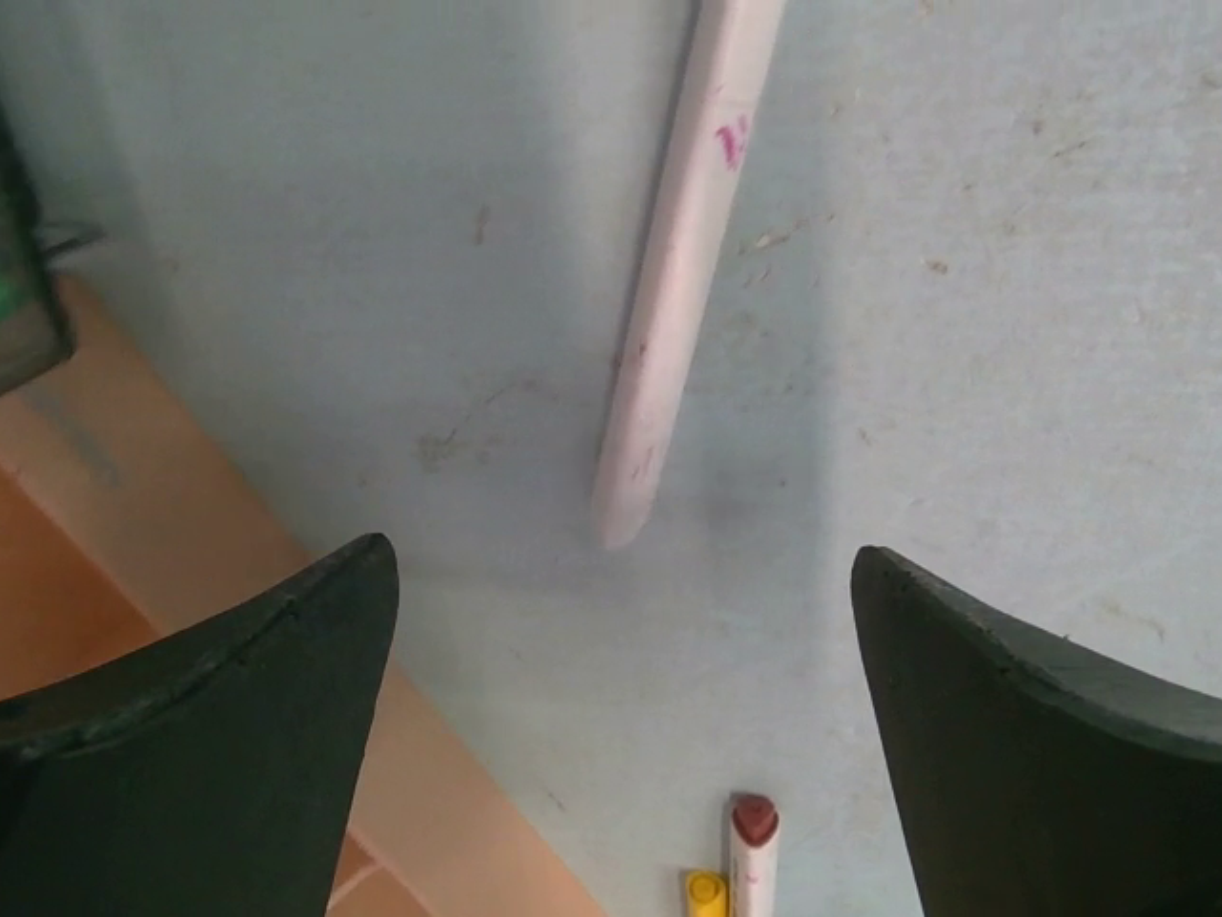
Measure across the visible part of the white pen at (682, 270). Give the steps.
Real size ≈ 1.3 cm
Opposite edges: (642, 260), (712, 278)
Apparent size = sqrt((712 - 642)^2 + (278 - 260)^2) = 72 px
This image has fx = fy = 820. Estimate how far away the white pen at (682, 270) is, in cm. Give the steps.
Distance from the camera = focal length * real size / apparent size = 820 * 1.3 / 72 = 14.8 cm
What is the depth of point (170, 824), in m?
0.08
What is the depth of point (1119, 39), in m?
0.12
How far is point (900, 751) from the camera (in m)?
0.12
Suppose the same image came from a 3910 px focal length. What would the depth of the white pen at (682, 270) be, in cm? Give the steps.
Distance from the camera = focal length * real size / apparent size = 3910 * 1.3 / 72 = 70.6 cm
